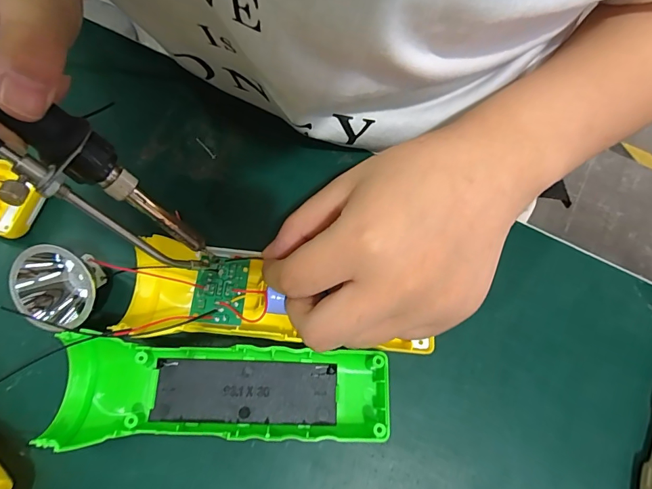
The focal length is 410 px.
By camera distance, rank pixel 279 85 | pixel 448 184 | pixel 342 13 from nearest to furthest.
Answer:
pixel 342 13, pixel 448 184, pixel 279 85

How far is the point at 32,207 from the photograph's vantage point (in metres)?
0.237

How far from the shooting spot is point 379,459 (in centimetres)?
20.8

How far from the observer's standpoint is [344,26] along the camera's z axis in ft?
0.459

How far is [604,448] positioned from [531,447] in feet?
0.128

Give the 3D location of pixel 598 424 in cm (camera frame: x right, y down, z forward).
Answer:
(14.5, 9.6, 22.0)

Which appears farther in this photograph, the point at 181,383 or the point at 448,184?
the point at 181,383

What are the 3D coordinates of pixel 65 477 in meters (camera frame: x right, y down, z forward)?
(-0.128, 0.114, 0.199)

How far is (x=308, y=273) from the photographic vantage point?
0.162 m

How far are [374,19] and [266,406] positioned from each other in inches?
7.05

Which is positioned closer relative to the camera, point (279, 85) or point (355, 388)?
point (279, 85)

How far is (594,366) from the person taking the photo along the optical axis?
0.229m

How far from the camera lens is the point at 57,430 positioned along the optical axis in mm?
193

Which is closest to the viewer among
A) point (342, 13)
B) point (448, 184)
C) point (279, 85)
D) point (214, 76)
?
point (342, 13)

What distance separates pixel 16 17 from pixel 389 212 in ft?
0.461

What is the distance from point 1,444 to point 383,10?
262mm

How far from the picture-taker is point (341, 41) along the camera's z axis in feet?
0.485

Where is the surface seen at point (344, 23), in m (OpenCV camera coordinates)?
(0.006, -0.075, 0.139)

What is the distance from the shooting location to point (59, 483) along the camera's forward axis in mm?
197

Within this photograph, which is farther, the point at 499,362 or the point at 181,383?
the point at 499,362

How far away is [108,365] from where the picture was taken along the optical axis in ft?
0.687

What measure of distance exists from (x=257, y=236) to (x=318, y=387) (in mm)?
93

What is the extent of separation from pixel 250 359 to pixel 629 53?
235 mm
